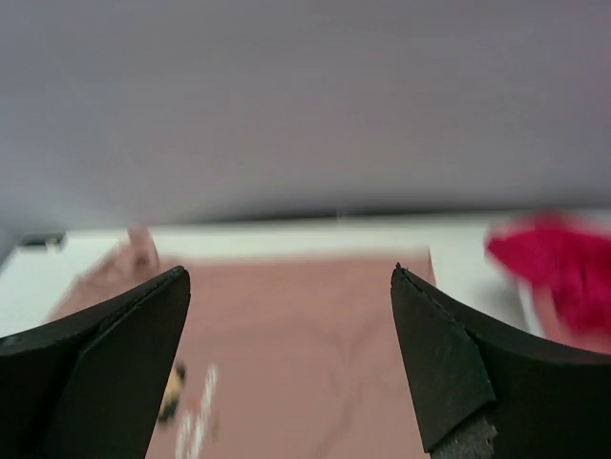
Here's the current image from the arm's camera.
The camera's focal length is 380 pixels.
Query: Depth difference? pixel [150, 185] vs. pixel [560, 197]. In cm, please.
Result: Approximately 10.0cm
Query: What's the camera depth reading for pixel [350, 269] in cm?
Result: Approximately 59.1cm
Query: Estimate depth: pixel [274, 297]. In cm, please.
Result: Approximately 58.6cm
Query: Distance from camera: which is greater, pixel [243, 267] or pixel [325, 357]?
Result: Pixel [243, 267]
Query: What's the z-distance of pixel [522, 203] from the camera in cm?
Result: Approximately 55.9cm
